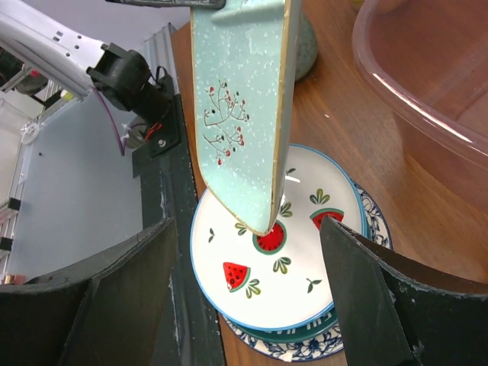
Q1. Tell me which way, left or right, the TCP should go for the plate at column 267, row 282.
A1. right

Q2. Given the gripper's current pointing direction, how far ahead of the fingertips is the plate at column 267, row 282 in centimeters?
A2. 4.6 cm

